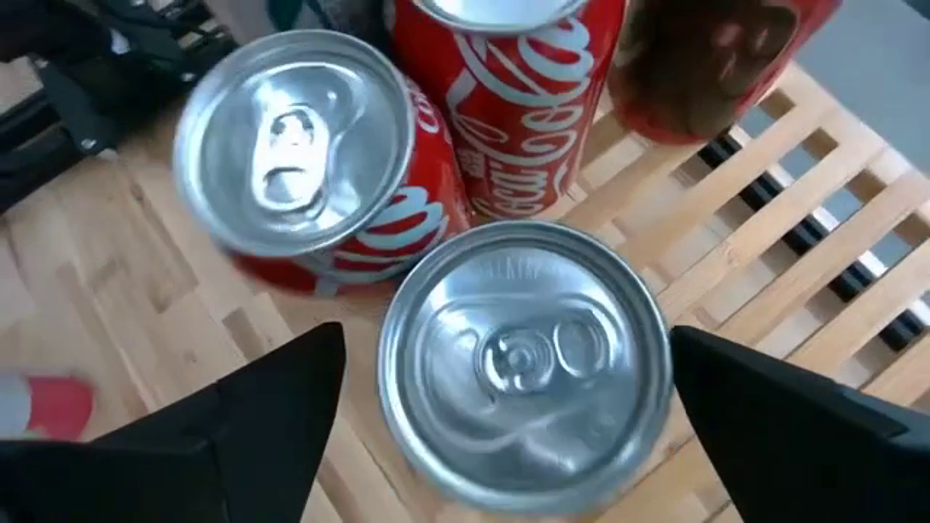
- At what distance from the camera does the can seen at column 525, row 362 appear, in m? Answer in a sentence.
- From the lens, the can seen at column 525, row 362 is about 0.092 metres away.
